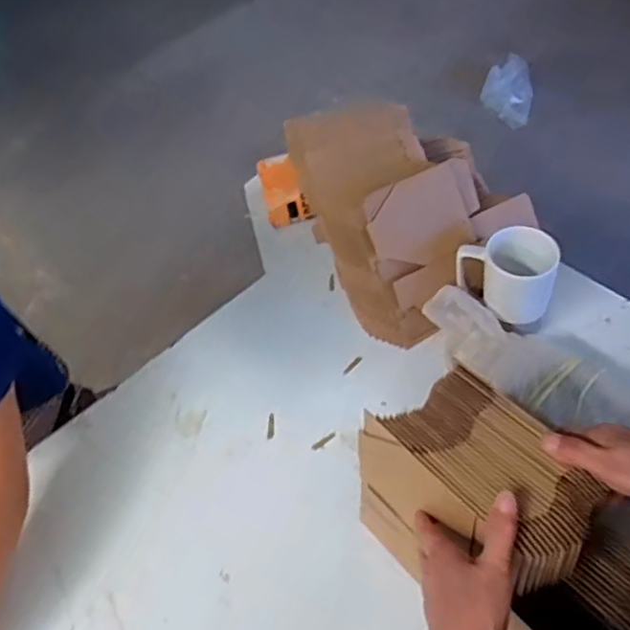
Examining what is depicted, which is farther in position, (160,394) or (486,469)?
(160,394)

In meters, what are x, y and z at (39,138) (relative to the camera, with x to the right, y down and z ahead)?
(-0.802, -0.520, 1.913)

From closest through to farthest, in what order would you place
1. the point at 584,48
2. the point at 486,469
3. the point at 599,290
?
the point at 486,469, the point at 599,290, the point at 584,48

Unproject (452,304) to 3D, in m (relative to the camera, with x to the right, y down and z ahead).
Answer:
(0.173, -0.015, 0.831)

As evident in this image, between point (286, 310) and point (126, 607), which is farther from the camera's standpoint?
point (286, 310)

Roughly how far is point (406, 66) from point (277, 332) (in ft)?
5.045

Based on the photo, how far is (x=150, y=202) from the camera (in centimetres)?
198.9

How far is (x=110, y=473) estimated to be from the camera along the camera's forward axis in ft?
2.655

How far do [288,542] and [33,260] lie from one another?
153.7 centimetres

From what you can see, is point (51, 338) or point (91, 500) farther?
point (51, 338)

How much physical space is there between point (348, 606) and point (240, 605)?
0.109 metres

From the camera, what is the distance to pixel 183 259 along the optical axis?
6.775 ft

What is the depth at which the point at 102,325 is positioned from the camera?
2084 millimetres

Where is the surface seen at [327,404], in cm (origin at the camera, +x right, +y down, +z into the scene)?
(1.7, 10.8, 84.8)

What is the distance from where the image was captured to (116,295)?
2.071 meters

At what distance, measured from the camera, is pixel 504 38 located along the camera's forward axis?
187.6 centimetres

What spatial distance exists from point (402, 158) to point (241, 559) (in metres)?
0.522

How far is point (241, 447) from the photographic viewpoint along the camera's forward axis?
81.9cm

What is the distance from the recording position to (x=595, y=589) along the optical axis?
0.567 m

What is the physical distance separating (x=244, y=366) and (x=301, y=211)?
0.895ft

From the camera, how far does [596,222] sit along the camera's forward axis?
69.49 inches

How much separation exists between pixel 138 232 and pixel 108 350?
0.382 metres

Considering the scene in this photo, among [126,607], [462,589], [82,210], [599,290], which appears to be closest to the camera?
[462,589]
